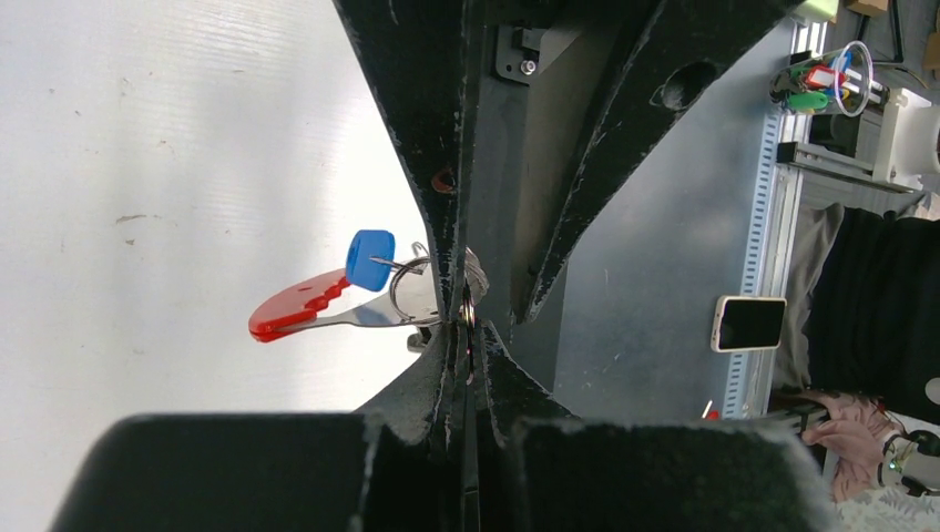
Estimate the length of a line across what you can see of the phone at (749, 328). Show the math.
Actual span: about 7.9 cm
Endpoints: (749, 297), (749, 349)
Span in pixels = 349 - 297 = 52 px
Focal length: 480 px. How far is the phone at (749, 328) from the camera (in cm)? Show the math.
Distance = focal length * actual span / span in pixels = 480 * 7.9 / 52 = 72.9 cm
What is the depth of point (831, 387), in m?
0.930
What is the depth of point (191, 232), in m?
0.344
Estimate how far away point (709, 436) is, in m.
0.033
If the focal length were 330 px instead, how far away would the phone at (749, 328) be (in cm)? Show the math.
Distance = focal length * actual span / span in pixels = 330 * 7.9 / 52 = 50.1 cm
